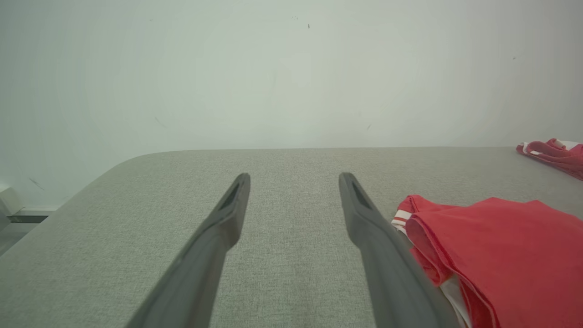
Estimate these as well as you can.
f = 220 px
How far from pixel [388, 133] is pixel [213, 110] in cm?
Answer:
approx. 51.6 centimetres
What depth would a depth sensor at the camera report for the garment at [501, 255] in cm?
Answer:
approx. 19.1 centimetres
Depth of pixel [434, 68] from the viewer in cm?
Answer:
approx. 58.8 centimetres
